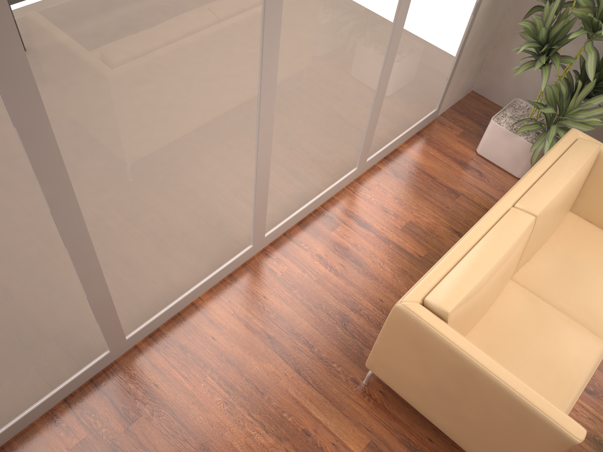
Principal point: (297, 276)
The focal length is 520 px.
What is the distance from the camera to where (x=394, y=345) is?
2.39 meters

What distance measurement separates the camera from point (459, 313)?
2226 millimetres

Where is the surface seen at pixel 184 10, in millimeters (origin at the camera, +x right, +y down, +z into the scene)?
(-372, -872, 1702)

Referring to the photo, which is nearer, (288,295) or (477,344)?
(477,344)

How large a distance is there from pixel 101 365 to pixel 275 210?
1297mm

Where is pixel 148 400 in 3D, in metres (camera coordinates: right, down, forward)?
(-0.77, 0.64, 2.66)

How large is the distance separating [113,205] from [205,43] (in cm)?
70

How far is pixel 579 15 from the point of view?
9.29 ft

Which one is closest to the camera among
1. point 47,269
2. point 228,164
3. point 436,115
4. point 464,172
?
point 47,269

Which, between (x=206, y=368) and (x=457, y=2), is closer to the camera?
(x=206, y=368)

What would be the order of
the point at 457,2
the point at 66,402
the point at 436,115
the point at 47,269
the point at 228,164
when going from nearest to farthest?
the point at 47,269, the point at 228,164, the point at 66,402, the point at 457,2, the point at 436,115

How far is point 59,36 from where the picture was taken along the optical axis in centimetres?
144

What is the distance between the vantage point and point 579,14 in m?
2.82

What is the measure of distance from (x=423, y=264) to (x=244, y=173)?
140 cm

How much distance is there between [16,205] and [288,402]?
5.34 feet

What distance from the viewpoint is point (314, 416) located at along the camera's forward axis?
2.70 m

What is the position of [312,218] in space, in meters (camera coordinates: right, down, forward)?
(0.10, -0.39, 3.49)

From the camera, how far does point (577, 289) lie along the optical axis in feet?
9.27

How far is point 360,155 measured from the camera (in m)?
3.54

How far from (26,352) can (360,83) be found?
2171 millimetres

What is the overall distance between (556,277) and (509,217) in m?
0.61

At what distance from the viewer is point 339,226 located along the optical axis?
3.48 meters
